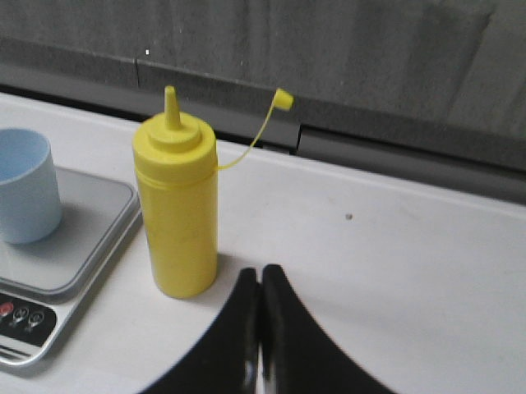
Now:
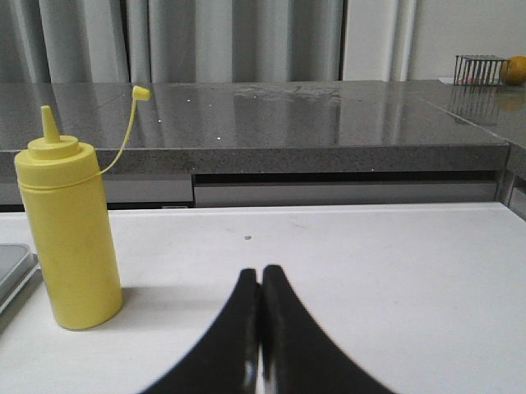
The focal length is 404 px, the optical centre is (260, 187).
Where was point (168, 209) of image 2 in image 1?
[268, 152]
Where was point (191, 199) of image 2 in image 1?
[295, 145]
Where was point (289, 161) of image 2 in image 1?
[420, 135]
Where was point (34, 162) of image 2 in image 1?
[152, 152]
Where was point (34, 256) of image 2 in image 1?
[138, 200]
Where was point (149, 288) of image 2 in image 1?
[242, 260]
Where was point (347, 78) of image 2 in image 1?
out of view
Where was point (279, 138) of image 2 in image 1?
[414, 98]
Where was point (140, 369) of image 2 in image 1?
hidden
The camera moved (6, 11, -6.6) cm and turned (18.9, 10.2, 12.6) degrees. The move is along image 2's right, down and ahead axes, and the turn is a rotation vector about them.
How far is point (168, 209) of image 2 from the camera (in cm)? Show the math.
Same point in image 1: (268, 152)
Lens distortion: small
With the camera's turn undone = (268, 152) rotated by (-18.9, -10.2, -12.6) degrees = (202, 294)
Shift in y = 294 - 209 = 85 px
Pixels from centre = 294 - 187 = 107 px
Depth = (focal length * move down - pixels from centre * move ahead) / shift = (404 * 11 - 107 * (-6.6)) / 85 = (4444 - (-706.2)) / 85 = 5150.2 / 85 = 60.6 cm
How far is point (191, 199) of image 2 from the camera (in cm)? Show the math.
Same point in image 1: (295, 145)
Lens distortion: small
With the camera's turn undone = (295, 145) rotated by (-18.9, -10.2, -12.6) degrees = (228, 281)
Shift in y = 281 - 199 = 82 px
Pixels from centre = 281 - 187 = 94 px
Depth = (focal length * move down - pixels from centre * move ahead) / shift = (404 * 11 - 94 * (-6.6)) / 82 = (4444 - (-620.4)) / 82 = 5064.4 / 82 = 61.8 cm
